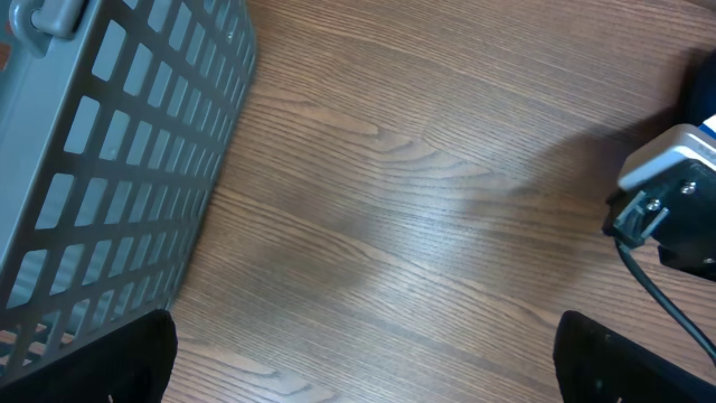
**Question:** How far ahead of your fingertips is the grey slatted basket seen at (120,106), counting only the way the gripper faces, in millimetres?
**Answer:** 115 mm forward.

**Question:** left or right for the grey slatted basket seen at (120,106)
**Answer:** Looks like left.

